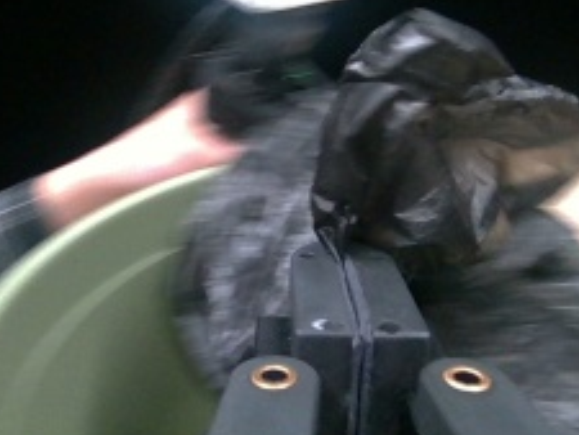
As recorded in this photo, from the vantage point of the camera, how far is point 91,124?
1204mm

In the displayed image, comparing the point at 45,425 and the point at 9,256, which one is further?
the point at 9,256

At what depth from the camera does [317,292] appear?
0.094 metres

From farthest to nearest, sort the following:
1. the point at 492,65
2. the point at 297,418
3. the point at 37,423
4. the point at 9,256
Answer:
the point at 9,256 → the point at 37,423 → the point at 492,65 → the point at 297,418

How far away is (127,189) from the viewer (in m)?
0.351

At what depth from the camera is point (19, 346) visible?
201 millimetres

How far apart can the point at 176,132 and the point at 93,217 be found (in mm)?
115

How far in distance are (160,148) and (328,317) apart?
0.908ft

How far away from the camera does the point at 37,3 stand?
107.1cm

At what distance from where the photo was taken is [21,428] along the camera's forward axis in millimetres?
193

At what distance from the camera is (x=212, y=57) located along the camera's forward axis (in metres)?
0.318

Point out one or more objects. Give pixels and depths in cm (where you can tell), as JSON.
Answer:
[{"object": "bin", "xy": [29, 361], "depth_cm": 20.5}, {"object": "bag", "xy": [436, 129]}]

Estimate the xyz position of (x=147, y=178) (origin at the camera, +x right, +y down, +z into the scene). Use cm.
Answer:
(-8.8, -2.4, 34.6)

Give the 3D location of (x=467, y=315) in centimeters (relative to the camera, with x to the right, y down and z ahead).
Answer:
(4.6, 2.5, 14.4)

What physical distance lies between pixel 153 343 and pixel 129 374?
1.8 cm

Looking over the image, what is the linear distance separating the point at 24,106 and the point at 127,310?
1.058 m

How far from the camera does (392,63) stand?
4.88 inches

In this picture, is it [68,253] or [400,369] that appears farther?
[68,253]
